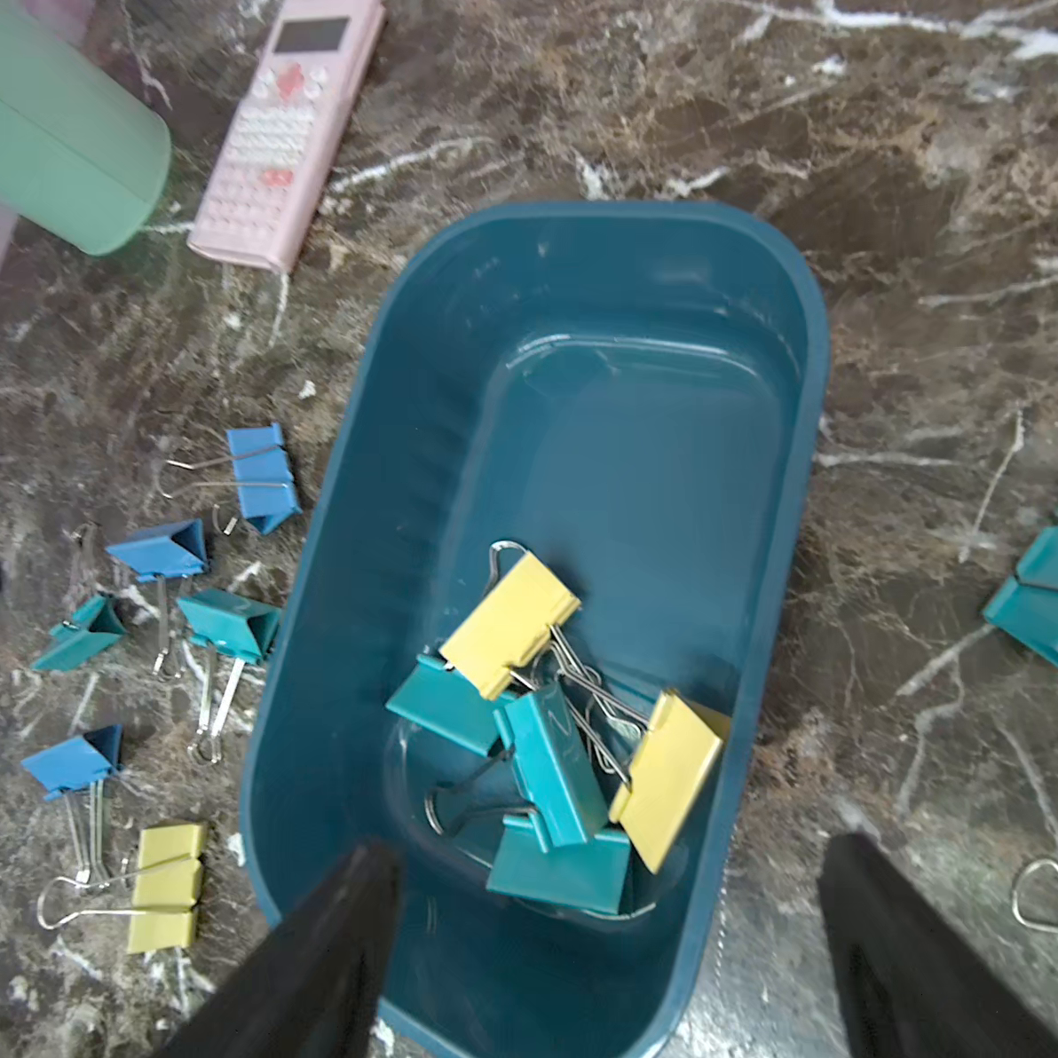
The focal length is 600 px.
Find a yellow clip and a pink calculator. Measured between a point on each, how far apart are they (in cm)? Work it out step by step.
Yellow clip: at (675, 760), depth ≈ 20.2 cm
Pink calculator: at (290, 116), depth ≈ 34.7 cm
Gap in the image plane ≈ 36.2 cm
Depth gap = 34.7 − 20.2 = 14.5 cm
Straight-line distance = √(gap in the image plane² + depth gap²) = √(36.2² + 14.5²) = 39.0 cm
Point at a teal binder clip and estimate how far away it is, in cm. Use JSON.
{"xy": [89, 630], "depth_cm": 34.3}
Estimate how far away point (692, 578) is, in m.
0.229
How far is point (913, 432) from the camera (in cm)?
21.4
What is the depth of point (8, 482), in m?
0.416
